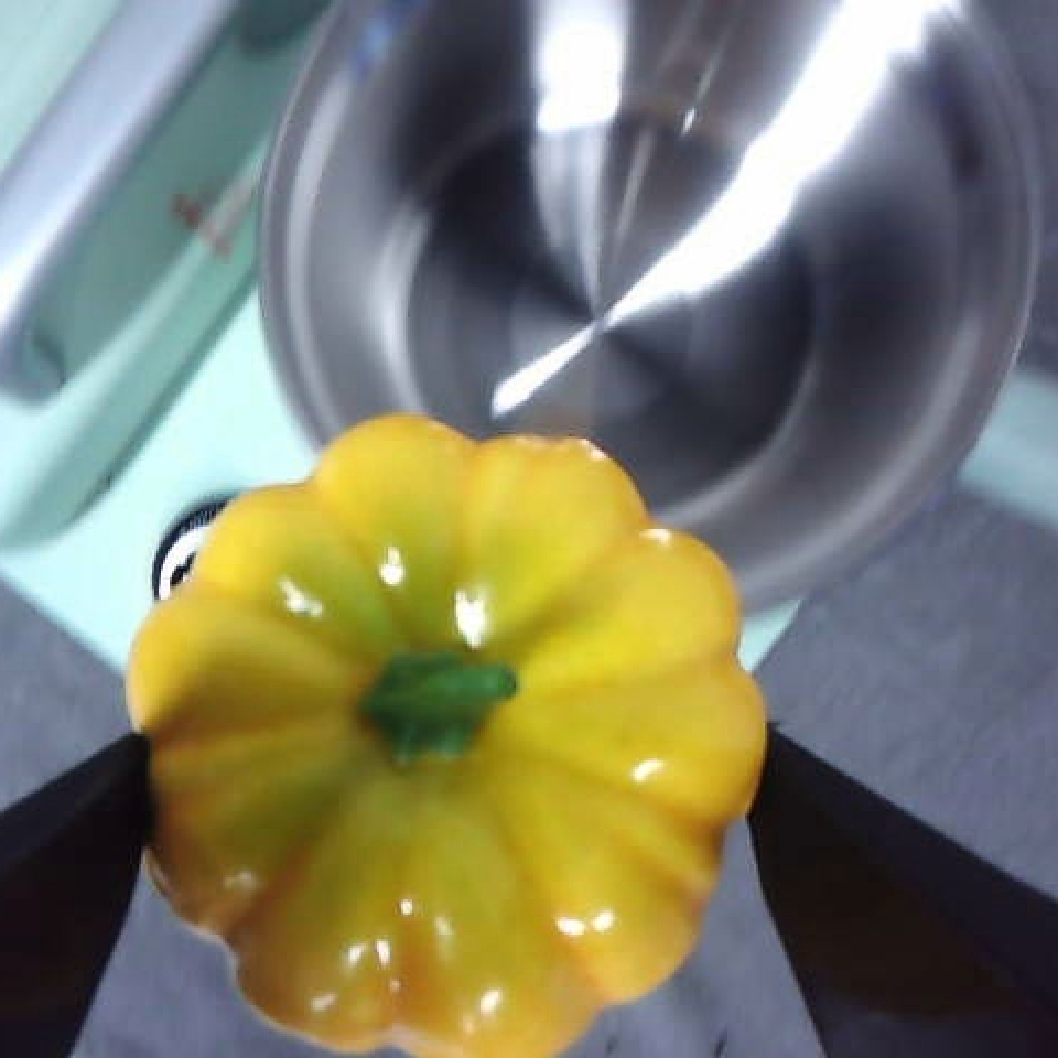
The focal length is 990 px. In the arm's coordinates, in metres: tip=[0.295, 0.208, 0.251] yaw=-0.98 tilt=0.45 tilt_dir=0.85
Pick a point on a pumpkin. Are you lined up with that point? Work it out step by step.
Pumpkin: pixel (444, 719)
Spot straight below the gripper: (453, 764)
Gap right in the picture ≈ 0.001 m
Gap up in the picture ≈ 0.007 m
Picture right, in the arm's axes = (cos(yaw), sin(yaw)) = (cos(-0.98), sin(-0.98)) = (0.557, -0.830)
Picture up, in the arm's axes = (-sin(yaw), cos(yaw)) = (0.830, 0.557)
Move = gap right × picture right + gap up × picture up = 0.001 × (0.557, -0.830) + 0.007 × (0.830, 0.557) = (0.006, 0.003) m
New position = tip + move = (0.295, 0.208) + (0.006, 0.003) = (0.301, 0.211) m
Length of the move = √(0.006² + 0.003²) = 0.007 m
Lined up (within 0.02 m)? 0.007 < 0.02, so yes
